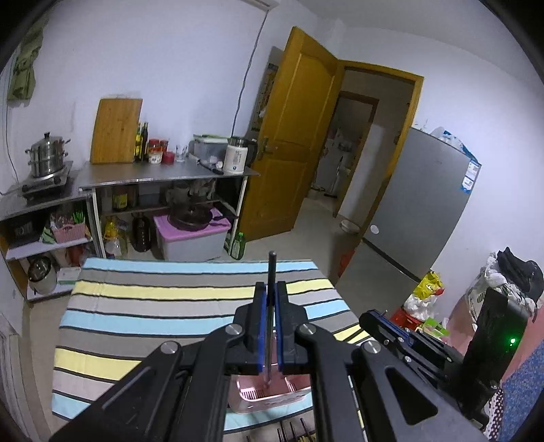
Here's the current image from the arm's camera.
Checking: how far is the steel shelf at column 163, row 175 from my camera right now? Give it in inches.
~41 inches
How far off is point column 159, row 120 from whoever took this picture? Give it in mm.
~1160 millimetres
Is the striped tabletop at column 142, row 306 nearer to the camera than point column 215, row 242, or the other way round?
the striped tabletop at column 142, row 306
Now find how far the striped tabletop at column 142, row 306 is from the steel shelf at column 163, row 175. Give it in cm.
~87 centimetres
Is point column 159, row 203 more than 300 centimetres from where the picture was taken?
nope
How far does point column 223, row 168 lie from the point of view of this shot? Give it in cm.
~134 centimetres
